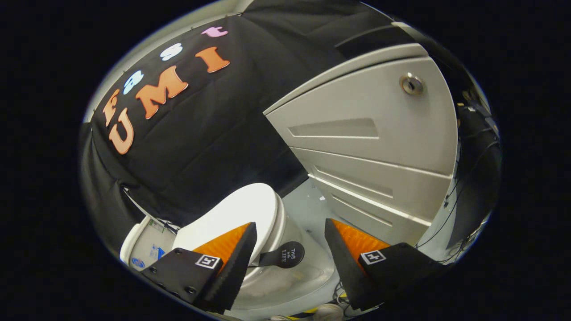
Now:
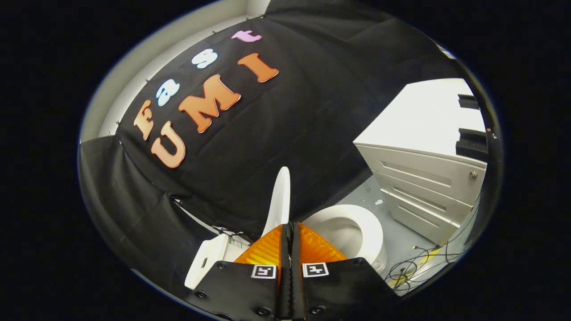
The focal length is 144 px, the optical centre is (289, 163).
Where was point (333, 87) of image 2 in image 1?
[279, 77]
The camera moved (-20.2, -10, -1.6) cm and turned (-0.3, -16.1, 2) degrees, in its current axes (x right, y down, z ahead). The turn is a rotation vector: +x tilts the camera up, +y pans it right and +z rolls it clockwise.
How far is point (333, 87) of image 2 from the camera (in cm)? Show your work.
Same point in image 1: (279, 77)
Lens distortion: too large to triangulate
Depth ≈ 100.6 cm
